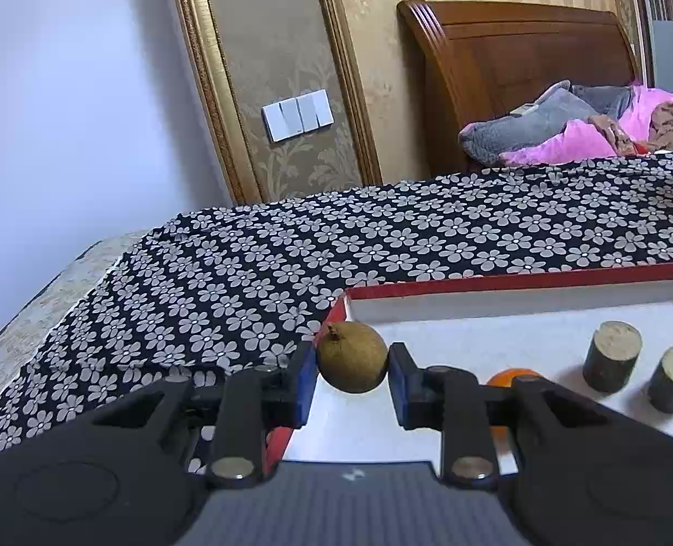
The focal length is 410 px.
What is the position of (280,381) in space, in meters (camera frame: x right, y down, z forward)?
(-0.014, 0.028, 0.101)

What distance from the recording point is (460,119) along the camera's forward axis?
3.529ft

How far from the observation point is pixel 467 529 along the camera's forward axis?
4.8cm

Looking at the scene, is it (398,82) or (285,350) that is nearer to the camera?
(285,350)

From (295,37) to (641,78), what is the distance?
8.412 feet

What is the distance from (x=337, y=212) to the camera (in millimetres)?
566

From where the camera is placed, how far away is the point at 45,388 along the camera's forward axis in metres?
0.349

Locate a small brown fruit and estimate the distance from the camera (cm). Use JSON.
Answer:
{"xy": [353, 356], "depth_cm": 12.5}

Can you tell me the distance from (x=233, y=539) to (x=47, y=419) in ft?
1.276

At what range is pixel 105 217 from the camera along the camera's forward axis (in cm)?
83.3

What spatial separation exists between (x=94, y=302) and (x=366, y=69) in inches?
35.83

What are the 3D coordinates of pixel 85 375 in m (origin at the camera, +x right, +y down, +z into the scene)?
(-0.258, 0.108, 0.355)

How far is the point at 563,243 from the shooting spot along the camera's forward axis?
1.220 feet

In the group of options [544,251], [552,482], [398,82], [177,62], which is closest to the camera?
[552,482]

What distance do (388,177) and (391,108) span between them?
8.01 inches

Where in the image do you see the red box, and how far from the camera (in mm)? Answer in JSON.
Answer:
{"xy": [531, 280], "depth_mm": 279}

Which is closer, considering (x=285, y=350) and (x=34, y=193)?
(x=285, y=350)

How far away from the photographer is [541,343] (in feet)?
0.861

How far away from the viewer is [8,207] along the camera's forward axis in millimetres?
682
